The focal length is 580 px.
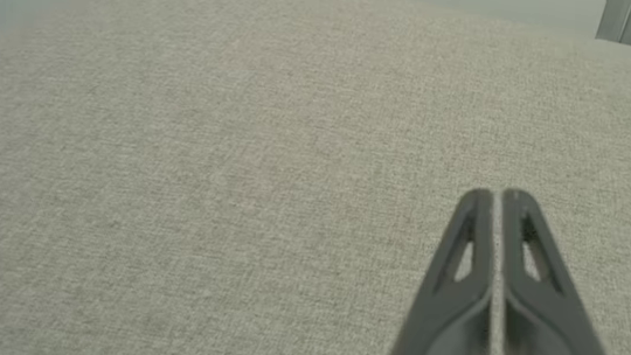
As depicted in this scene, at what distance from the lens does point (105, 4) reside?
1.409 feet

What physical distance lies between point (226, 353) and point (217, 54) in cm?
20.1

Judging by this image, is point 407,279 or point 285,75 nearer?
point 407,279

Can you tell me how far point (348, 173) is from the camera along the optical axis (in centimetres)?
26.6

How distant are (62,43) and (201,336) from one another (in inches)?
9.41

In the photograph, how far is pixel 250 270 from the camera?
0.228 meters

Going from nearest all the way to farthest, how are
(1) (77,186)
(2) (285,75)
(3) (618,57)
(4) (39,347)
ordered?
(4) (39,347) → (1) (77,186) → (2) (285,75) → (3) (618,57)

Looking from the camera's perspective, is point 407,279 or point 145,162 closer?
point 407,279

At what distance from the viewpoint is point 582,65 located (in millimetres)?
357

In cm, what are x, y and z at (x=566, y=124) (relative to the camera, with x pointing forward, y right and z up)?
(29.4, 13.6, 3.0)

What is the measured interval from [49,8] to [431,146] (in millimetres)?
293

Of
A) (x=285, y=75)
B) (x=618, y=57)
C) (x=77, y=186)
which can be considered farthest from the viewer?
(x=618, y=57)

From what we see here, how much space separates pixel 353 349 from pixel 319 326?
0.015m

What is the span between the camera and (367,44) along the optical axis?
0.368 metres

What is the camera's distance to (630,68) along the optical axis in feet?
1.180

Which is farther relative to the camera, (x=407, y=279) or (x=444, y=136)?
(x=444, y=136)

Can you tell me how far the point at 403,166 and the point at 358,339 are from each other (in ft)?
0.306

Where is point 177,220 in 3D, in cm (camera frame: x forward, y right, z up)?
(25.0, -5.3, -1.7)

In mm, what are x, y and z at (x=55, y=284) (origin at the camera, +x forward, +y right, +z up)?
(231, -89, -38)

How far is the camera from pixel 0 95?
0.334 metres

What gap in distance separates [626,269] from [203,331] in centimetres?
16.4

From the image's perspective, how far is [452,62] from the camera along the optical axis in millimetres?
348

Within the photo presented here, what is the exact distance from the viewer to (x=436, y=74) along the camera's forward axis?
0.337 metres
